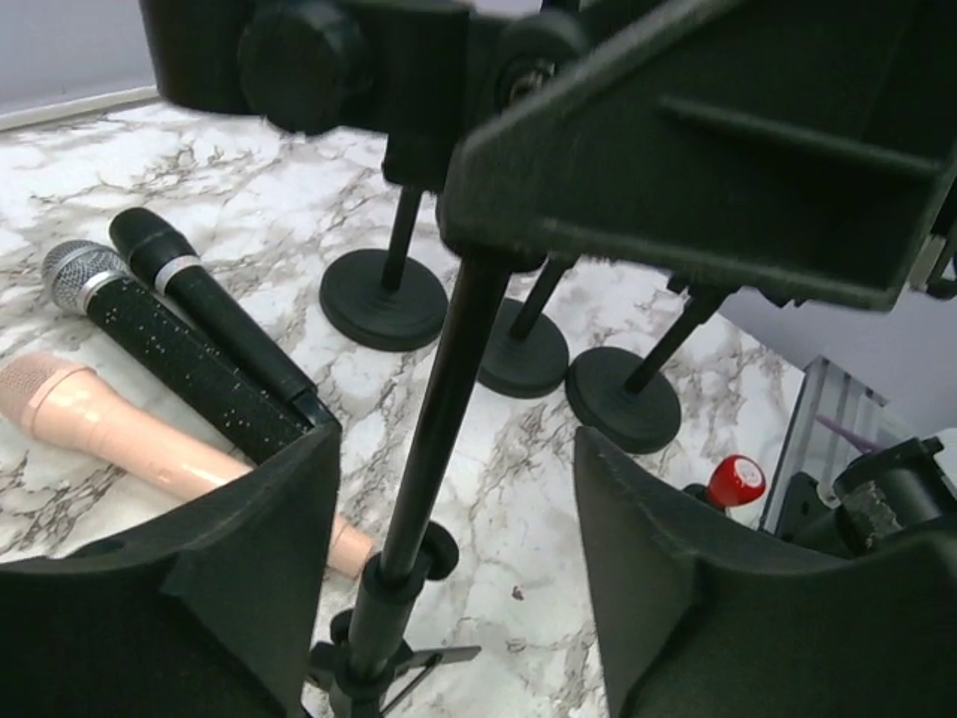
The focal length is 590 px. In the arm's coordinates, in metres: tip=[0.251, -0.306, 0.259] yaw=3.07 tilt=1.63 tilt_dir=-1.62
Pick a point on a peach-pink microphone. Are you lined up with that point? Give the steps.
Peach-pink microphone: at (54, 397)
Spot straight below the gripper: (456, 440)
Error right in the picture ~ -0.182 m
Error up in the picture ~ 0.122 m
Picture right, in the arm's axes = (cos(yaw), sin(yaw)) = (cos(3.07), sin(3.07)) = (-0.997, 0.072)
Picture up, in the arm's axes = (-sin(yaw), cos(yaw)) = (-0.072, -0.997)
Move = error right * picture right + error up * picture up = -0.182 * (-0.997, 0.072) + 0.122 * (-0.072, -0.997) = (0.173, -0.135) m
New position = tip + move = (0.251, -0.306) + (0.173, -0.135) = (0.424, -0.441) m
Length of the move = sqrt(0.173**2 + (-0.135)**2) = 0.219 m
Lined up (within 0.02 m)? 0.219 >= 0.02, so no
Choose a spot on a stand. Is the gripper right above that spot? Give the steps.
Stand: at (380, 298)
Spot straight below the gripper: (456, 440)
Error right in the picture ~ -0.014 m
Error up in the picture ~ 0.293 m
Picture right, in the arm's axes = (cos(yaw), sin(yaw)) = (cos(3.07), sin(3.07)) = (-0.997, 0.072)
Picture up, in the arm's axes = (-sin(yaw), cos(yaw)) = (-0.072, -0.997)
Move = error right * picture right + error up * picture up = -0.014 * (-0.997, 0.072) + 0.293 * (-0.072, -0.997) = (-0.007, -0.293) m
New position = tip + move = (0.251, -0.306) + (-0.007, -0.293) = (0.244, -0.599) m
Length of the move = sqrt((-0.007)**2 + (-0.293)**2) = 0.293 m
Lined up (within 0.02 m)? 0.293 >= 0.02, so no
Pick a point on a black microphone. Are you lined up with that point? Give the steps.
Black microphone: at (157, 253)
Spot straight below the gripper: (456, 440)
Error right in the picture ~ -0.177 m
Error up in the picture ~ 0.260 m
Picture right, in the arm's axes = (cos(yaw), sin(yaw)) = (cos(3.07), sin(3.07)) = (-0.997, 0.072)
Picture up, in the arm's axes = (-sin(yaw), cos(yaw)) = (-0.072, -0.997)
Move = error right * picture right + error up * picture up = -0.177 * (-0.997, 0.072) + 0.260 * (-0.072, -0.997) = (0.158, -0.272) m
New position = tip + move = (0.251, -0.306) + (0.158, -0.272) = (0.409, -0.578) m
Length of the move = sqrt(0.158**2 + (-0.272)**2) = 0.315 m
Lined up (within 0.02 m)? 0.315 >= 0.02, so no
